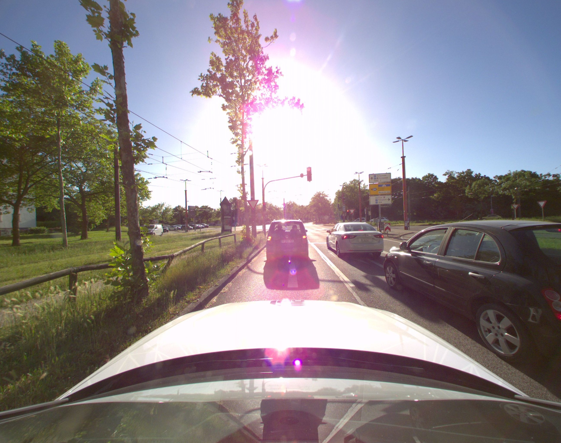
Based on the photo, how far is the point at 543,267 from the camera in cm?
217

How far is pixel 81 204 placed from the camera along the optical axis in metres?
30.9

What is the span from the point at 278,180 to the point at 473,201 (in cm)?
6836

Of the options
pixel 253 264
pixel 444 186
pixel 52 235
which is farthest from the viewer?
pixel 444 186

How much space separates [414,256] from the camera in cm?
387

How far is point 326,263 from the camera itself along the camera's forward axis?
7.54 meters

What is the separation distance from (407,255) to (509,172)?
43.2 metres

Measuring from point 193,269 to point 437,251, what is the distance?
17.5ft

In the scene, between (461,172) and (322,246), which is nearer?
(322,246)

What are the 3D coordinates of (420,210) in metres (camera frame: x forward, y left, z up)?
(64.11, -41.44, 3.02)

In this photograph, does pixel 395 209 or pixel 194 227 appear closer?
pixel 194 227

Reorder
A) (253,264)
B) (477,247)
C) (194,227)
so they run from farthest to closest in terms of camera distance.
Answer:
(194,227) → (253,264) → (477,247)

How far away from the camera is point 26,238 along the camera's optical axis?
93.3ft

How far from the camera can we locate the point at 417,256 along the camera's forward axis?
377 cm

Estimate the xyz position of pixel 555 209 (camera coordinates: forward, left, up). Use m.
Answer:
(50.69, -65.55, 2.68)

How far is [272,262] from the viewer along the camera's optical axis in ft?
26.2

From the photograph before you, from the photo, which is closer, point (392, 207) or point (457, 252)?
point (457, 252)

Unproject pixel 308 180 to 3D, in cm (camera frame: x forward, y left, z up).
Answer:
(1698, -196, 321)

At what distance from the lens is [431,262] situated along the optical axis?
345cm

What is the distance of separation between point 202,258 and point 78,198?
36.2 m

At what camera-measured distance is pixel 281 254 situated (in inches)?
327

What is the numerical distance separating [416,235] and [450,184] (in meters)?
74.4

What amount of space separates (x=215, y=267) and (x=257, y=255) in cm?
337
